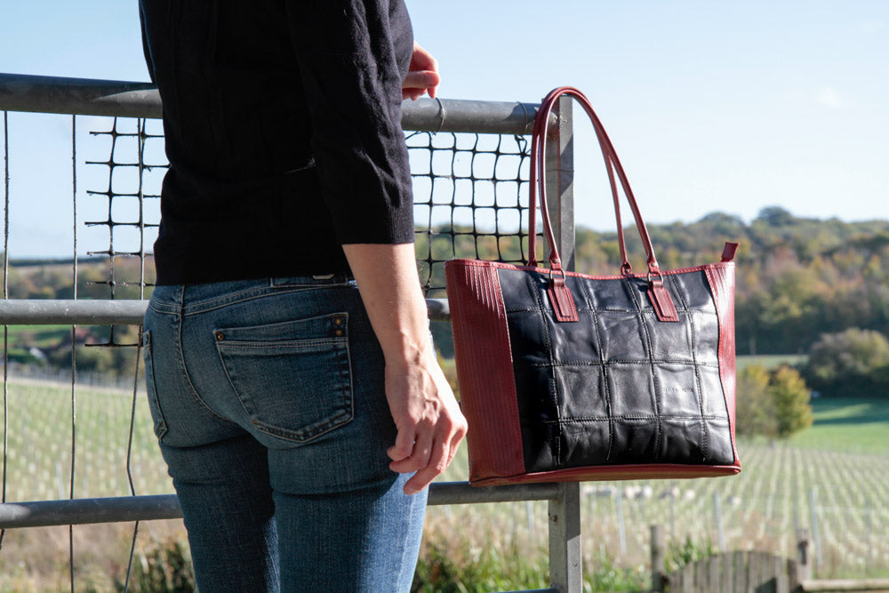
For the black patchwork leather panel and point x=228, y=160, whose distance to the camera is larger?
the black patchwork leather panel
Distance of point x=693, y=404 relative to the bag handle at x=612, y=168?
About 0.38 m.
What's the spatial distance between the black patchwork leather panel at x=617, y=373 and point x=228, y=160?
The distance is about 0.68 m.
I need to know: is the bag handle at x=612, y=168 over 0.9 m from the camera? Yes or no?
Yes
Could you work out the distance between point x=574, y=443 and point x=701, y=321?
0.29 m or so.
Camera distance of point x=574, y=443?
That's 1.74 m.
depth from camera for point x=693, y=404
The depth is 1.83 m.
